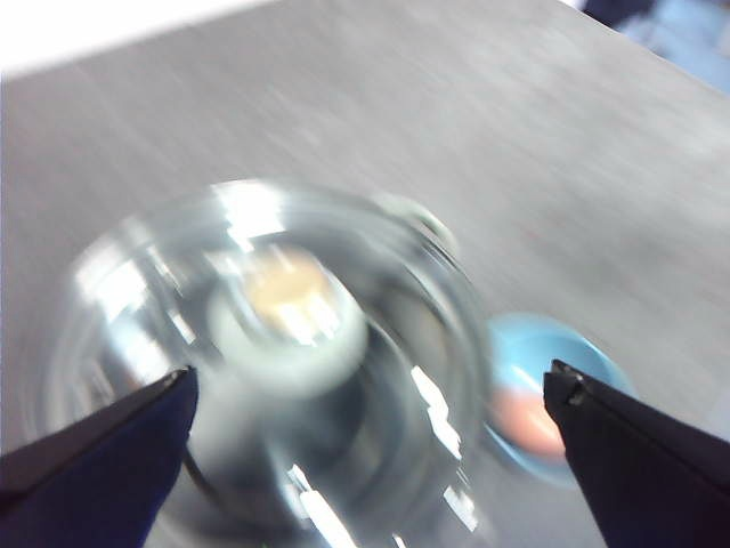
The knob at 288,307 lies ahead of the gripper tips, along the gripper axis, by 9.8 centimetres.
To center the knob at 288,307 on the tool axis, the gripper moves 3.8 centimetres to the left and 2.4 centimetres down.
